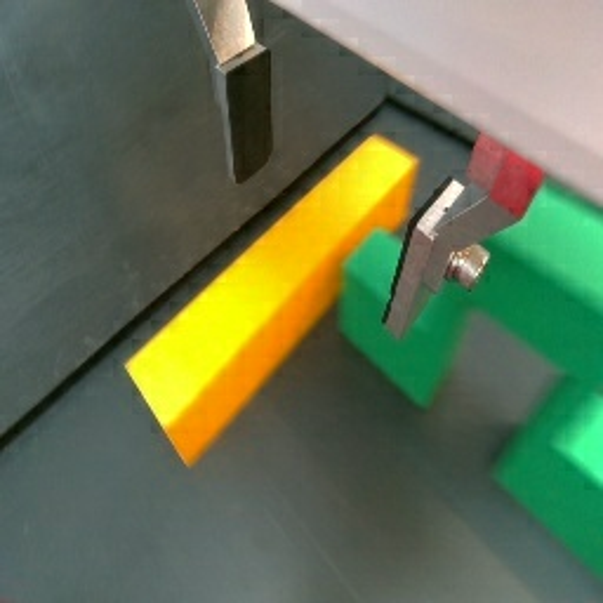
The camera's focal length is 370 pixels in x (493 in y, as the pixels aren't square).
[INFO] the yellow bar estimated length: 19.7 cm.
